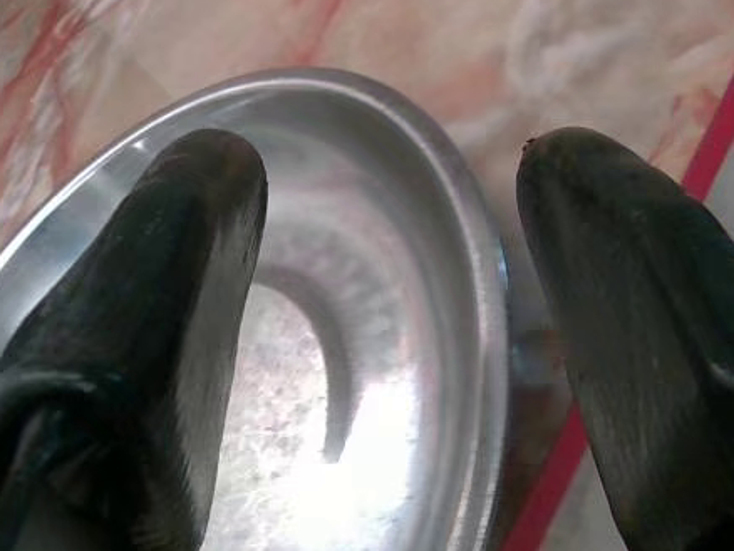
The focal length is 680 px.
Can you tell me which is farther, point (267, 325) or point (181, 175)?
point (267, 325)

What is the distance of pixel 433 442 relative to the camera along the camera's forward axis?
14.3 cm

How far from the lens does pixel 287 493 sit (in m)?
0.162

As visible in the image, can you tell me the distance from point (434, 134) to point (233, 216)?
0.078m

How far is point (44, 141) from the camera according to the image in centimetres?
35.7

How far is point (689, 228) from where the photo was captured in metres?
0.066

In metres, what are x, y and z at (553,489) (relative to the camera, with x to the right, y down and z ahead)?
(0.033, 0.039, 0.123)

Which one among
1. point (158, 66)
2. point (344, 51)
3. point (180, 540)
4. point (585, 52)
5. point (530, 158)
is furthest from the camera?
point (158, 66)

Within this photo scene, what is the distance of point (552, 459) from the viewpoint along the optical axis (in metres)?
0.126

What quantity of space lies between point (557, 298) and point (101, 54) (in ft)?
1.195

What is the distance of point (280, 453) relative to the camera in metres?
0.168

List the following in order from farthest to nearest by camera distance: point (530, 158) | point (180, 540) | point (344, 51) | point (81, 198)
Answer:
point (344, 51), point (81, 198), point (530, 158), point (180, 540)

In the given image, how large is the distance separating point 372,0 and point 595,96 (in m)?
0.115

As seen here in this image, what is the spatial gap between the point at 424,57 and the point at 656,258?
0.171m

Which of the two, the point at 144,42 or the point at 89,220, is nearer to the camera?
the point at 89,220

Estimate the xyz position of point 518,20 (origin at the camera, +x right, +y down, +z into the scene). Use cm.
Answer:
(4.7, -7.9, 20.5)

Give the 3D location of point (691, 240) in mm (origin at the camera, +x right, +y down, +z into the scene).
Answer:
(31, -3, 65)

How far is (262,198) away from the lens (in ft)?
0.337

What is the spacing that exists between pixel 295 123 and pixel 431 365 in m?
0.075

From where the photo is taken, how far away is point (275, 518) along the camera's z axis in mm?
161

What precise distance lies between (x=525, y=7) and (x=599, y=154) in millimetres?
142

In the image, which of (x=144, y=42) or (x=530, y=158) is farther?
(x=144, y=42)

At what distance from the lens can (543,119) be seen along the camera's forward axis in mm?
180
